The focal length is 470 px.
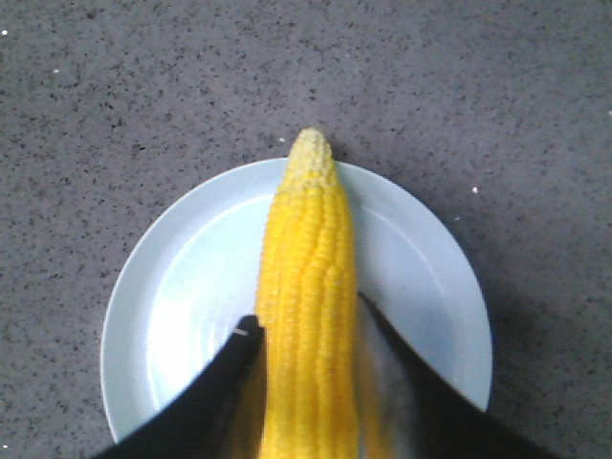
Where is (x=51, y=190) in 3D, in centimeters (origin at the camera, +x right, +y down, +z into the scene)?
(-14.1, -1.6, 26.7)

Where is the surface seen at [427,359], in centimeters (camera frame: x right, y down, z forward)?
(6.1, 6.8, 23.0)

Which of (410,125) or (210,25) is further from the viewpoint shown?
(210,25)

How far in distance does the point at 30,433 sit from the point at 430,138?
0.258m

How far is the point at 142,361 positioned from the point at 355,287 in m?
0.113

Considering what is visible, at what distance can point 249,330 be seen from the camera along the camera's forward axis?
102mm

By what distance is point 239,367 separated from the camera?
0.086 meters

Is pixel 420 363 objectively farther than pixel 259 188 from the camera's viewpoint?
No

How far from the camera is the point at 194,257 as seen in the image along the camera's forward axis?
9.77 inches

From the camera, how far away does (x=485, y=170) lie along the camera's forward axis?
0.249m

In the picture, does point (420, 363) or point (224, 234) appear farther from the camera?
point (224, 234)

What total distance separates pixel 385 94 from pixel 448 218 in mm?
77

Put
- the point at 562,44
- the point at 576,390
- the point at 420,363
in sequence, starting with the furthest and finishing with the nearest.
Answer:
1. the point at 562,44
2. the point at 576,390
3. the point at 420,363

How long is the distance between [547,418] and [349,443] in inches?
4.19

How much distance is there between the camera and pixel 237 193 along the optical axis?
246mm

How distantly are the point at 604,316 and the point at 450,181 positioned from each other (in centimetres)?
9.8

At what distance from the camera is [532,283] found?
9.31 inches

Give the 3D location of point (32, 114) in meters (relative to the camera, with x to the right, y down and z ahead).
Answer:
(-0.158, -0.061, 0.277)

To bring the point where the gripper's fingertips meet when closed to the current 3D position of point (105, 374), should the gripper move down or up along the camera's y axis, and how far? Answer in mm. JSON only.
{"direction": "down", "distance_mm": 42}

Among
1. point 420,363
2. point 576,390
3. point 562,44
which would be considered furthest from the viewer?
point 562,44

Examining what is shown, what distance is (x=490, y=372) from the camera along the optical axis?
0.212 meters

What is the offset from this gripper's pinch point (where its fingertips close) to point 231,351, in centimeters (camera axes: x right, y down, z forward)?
(-1.7, -0.6, -2.4)

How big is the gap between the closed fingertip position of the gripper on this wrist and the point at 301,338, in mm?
71

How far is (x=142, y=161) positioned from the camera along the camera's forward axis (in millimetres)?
266

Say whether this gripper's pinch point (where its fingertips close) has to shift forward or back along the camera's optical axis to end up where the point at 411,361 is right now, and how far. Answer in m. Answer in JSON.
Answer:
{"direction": "back", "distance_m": 0.029}

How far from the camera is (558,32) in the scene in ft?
0.857

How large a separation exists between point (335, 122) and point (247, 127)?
4.9 centimetres
